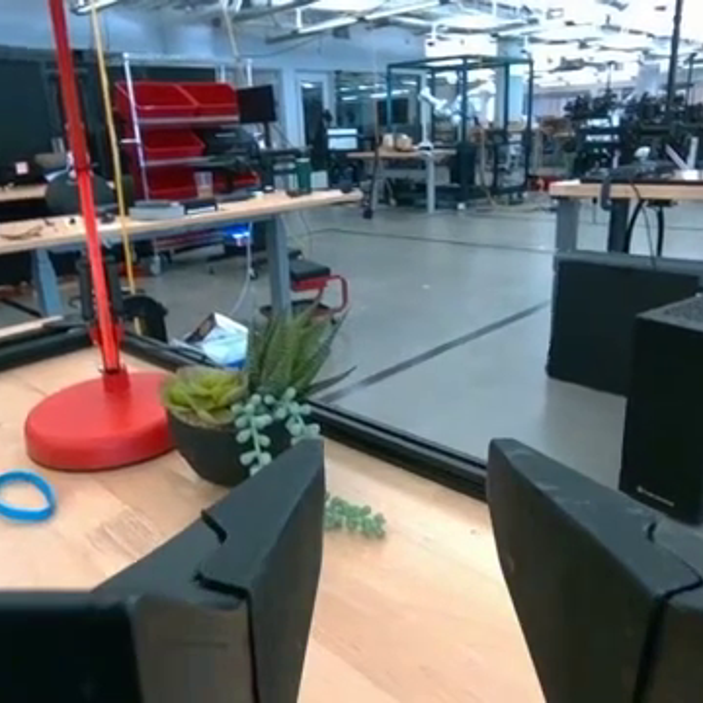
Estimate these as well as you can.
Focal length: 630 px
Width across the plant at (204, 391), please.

Approximately 57 millimeters

